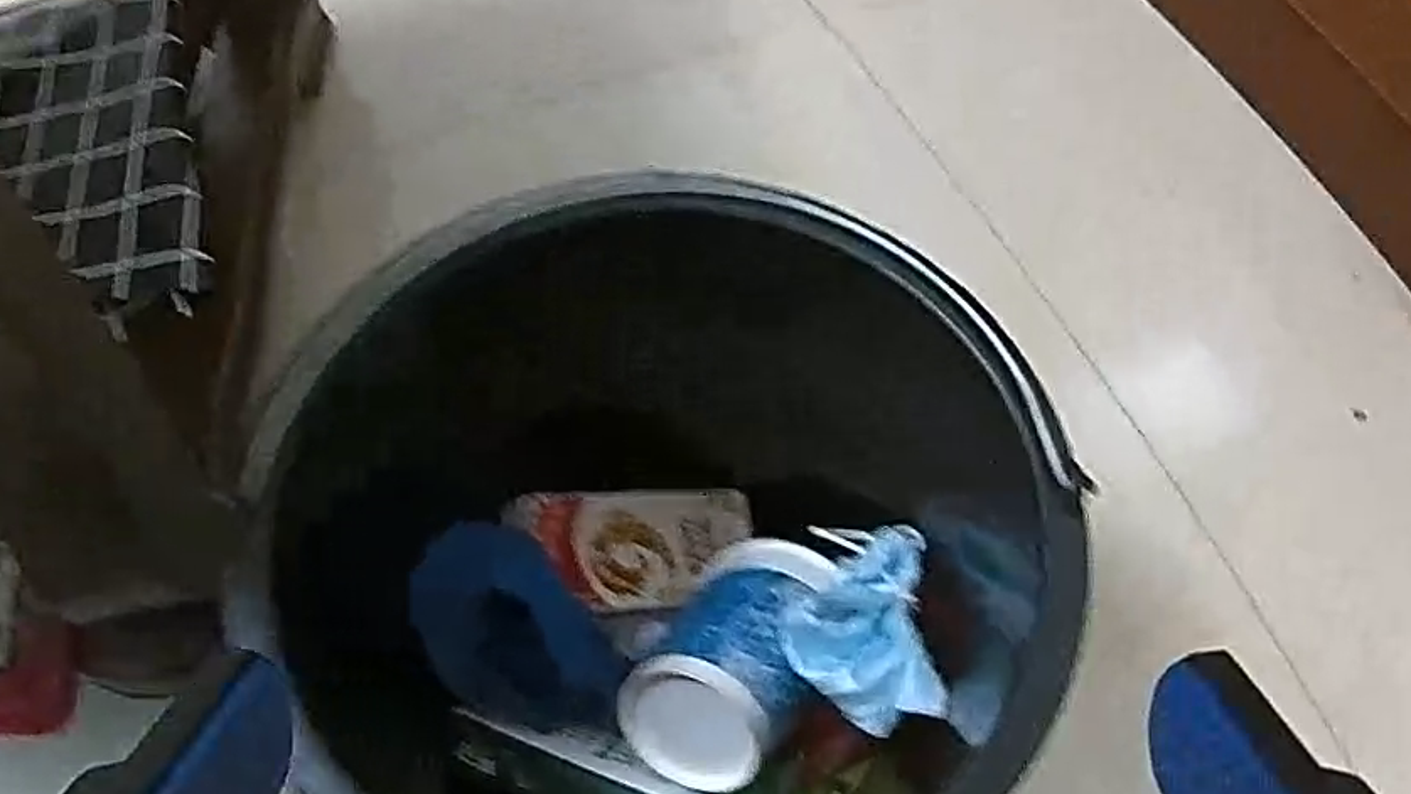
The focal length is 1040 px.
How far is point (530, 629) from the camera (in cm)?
36.0
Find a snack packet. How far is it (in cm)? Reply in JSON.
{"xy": [633, 538], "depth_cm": 43.1}
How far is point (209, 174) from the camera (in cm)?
54.2
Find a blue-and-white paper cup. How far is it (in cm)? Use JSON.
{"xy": [734, 665], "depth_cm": 34.5}
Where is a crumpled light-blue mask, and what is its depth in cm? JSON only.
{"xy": [877, 631], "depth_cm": 35.5}
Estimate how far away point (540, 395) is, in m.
0.40
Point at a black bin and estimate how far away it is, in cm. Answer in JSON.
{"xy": [675, 209], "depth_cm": 34.1}
